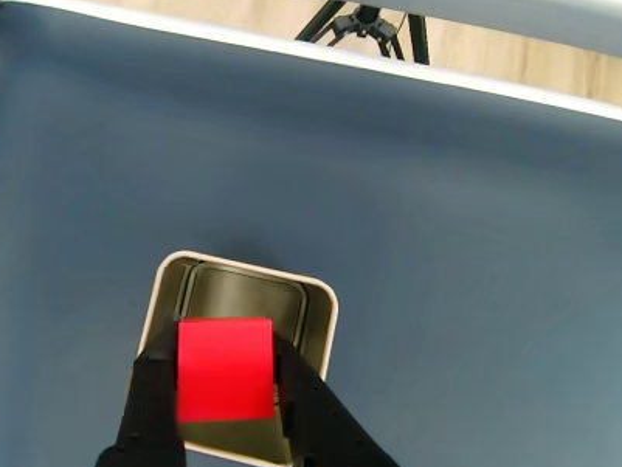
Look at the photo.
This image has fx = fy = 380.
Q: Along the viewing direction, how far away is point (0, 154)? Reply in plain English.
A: In camera coordinates, point (0, 154) has a depth of 237 millimetres.
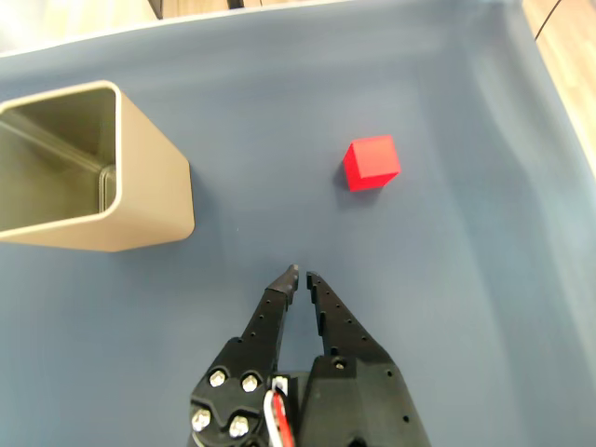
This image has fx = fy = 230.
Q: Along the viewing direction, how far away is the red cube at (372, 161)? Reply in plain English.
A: In camera coordinates, the red cube at (372, 161) has a depth of 158 millimetres.
